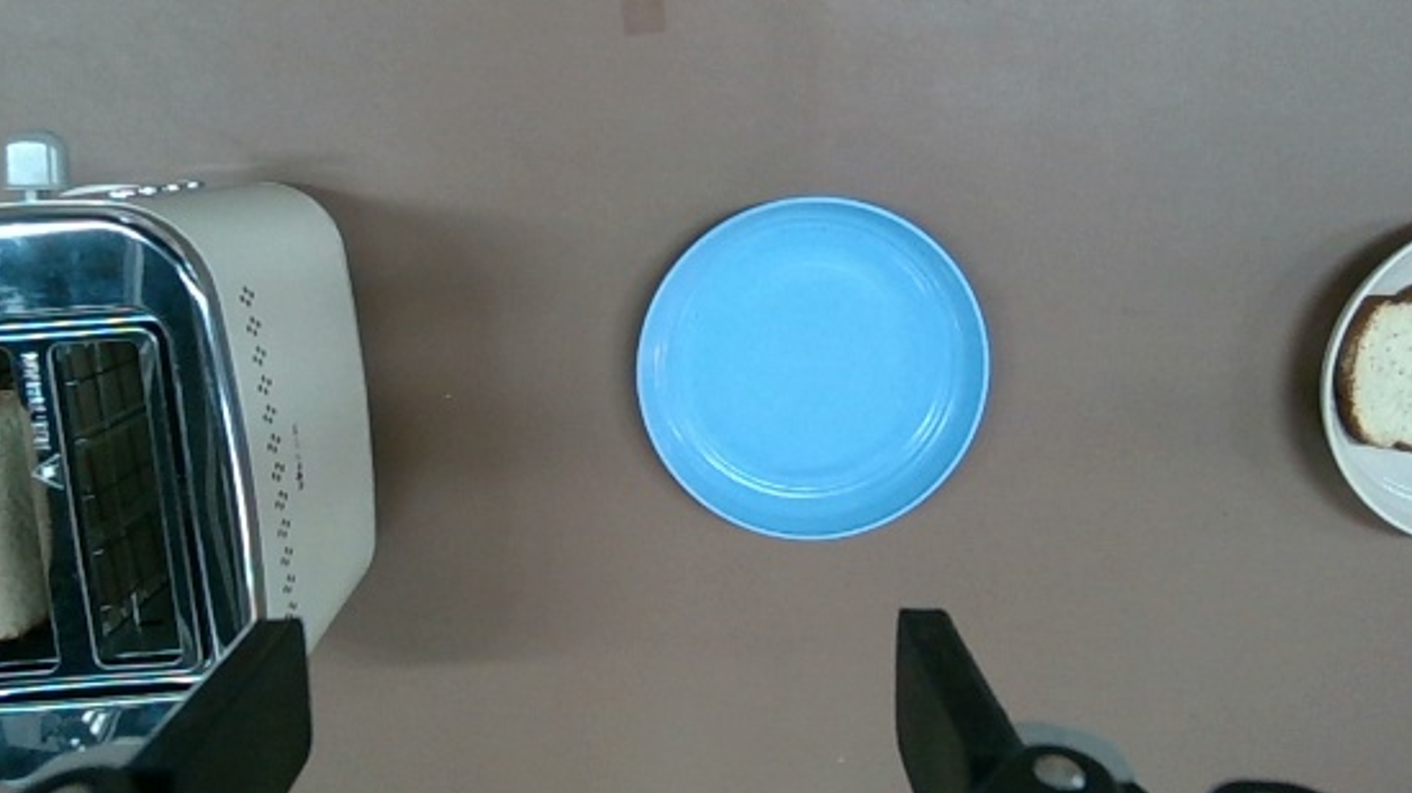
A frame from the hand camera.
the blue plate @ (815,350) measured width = 19.8 cm
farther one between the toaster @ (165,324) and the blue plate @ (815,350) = the blue plate
